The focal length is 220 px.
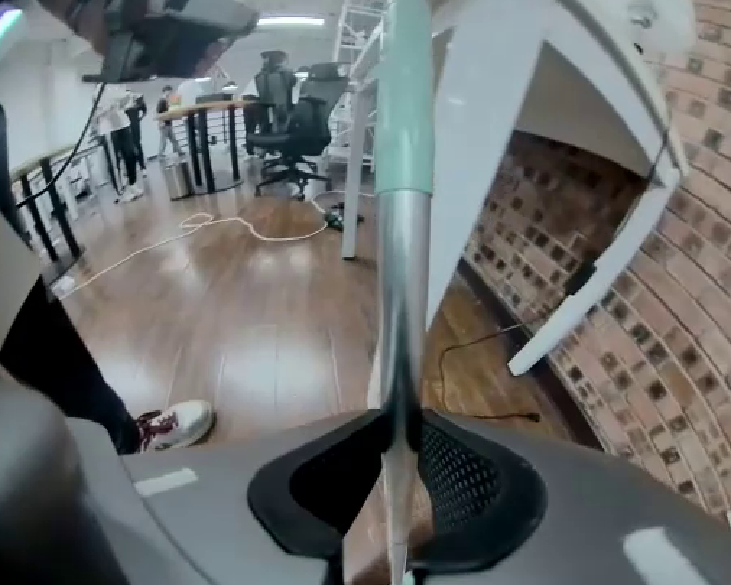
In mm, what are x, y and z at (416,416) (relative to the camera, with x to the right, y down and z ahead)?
(24, 62, 96)

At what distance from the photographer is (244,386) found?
550 mm

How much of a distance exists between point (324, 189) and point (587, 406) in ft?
7.163

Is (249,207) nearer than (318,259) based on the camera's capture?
No

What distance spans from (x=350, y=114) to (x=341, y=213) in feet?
6.380

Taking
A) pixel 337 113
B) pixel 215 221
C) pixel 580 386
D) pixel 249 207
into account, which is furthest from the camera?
pixel 337 113

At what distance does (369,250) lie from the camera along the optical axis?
1130 mm

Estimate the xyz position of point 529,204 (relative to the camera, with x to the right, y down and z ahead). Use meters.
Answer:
(0.563, -0.323, 0.611)

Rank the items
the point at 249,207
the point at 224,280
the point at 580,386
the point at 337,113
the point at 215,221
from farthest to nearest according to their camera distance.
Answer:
the point at 337,113, the point at 249,207, the point at 215,221, the point at 224,280, the point at 580,386

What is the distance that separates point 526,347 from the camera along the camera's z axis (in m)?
0.563

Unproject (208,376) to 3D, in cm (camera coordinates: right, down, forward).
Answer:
(-46.5, 23.4, 55.6)

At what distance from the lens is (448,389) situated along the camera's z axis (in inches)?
22.79

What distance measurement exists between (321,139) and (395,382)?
199.6 centimetres

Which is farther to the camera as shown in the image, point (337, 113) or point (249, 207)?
point (337, 113)

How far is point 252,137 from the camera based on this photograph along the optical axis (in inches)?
56.65

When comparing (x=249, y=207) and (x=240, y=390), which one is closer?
(x=240, y=390)

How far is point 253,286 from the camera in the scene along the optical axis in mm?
853

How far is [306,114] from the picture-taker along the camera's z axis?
1411 millimetres

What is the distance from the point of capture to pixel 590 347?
41.7cm

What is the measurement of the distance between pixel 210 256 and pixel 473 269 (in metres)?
1.279

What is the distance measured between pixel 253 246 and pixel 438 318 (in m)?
0.965

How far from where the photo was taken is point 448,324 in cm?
78.0

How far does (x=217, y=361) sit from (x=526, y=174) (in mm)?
1198
